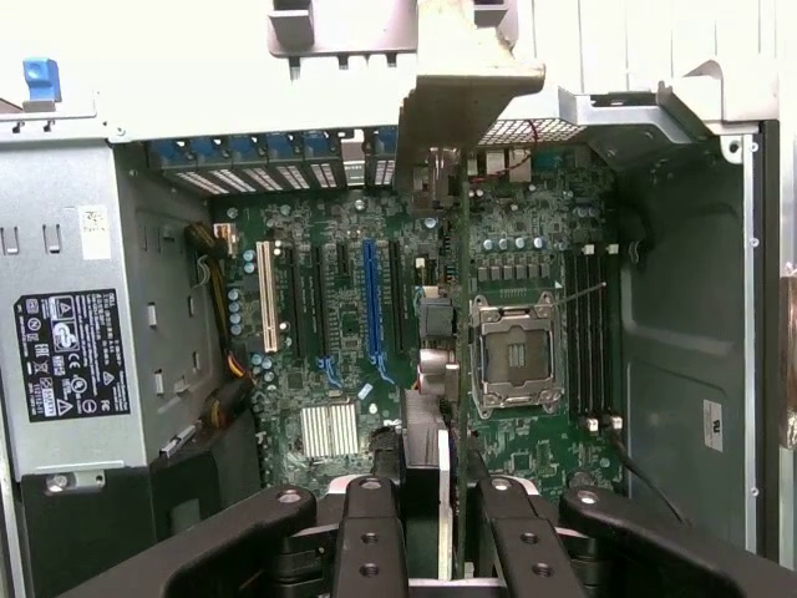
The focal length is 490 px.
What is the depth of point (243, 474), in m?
0.344
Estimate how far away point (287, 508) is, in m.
0.099
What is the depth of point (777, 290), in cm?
26.0
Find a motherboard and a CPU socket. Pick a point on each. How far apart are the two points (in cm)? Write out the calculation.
Motherboard: at (336, 274), depth ≈ 39.3 cm
CPU socket: at (516, 370), depth ≈ 40.5 cm
Offset in the image plane ≈ 16.6 cm
Depth offset = 40.5 − 39.3 = 1.2 cm
Straight-line distance = √(offset in the image plane² + depth offset²) = √(16.6² + 1.2²) = 16.6 cm
